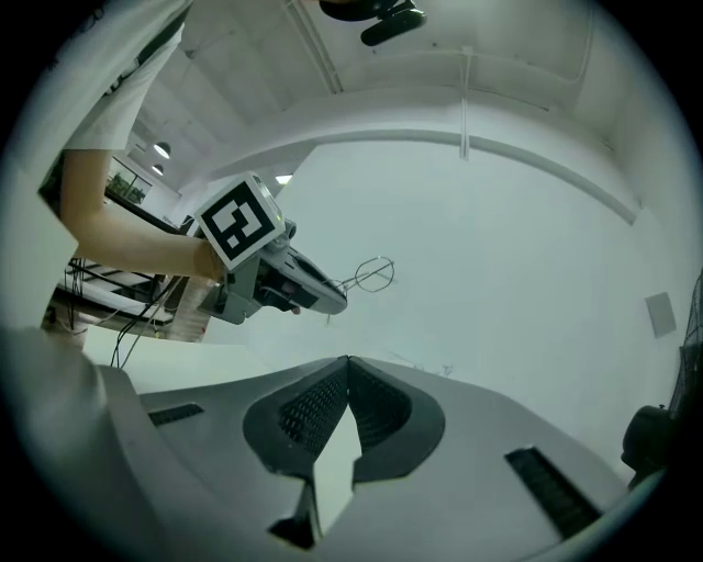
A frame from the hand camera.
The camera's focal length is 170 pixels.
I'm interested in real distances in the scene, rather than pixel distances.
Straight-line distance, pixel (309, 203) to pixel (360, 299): 57 cm.
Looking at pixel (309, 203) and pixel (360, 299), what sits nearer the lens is pixel (360, 299).
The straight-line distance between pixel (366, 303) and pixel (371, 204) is 42 cm.
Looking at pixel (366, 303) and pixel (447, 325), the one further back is pixel (366, 303).
